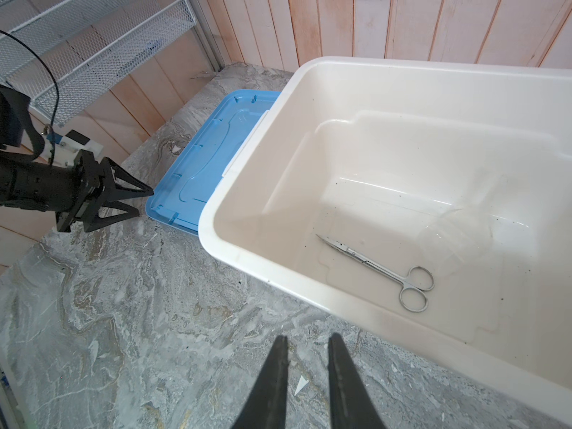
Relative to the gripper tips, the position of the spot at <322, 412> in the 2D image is lower.
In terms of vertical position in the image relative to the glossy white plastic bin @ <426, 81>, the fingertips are further down.
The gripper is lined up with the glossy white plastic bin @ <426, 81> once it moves 12.4 cm right and 8.8 cm up.
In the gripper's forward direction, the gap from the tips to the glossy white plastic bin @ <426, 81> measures 20.7 cm.
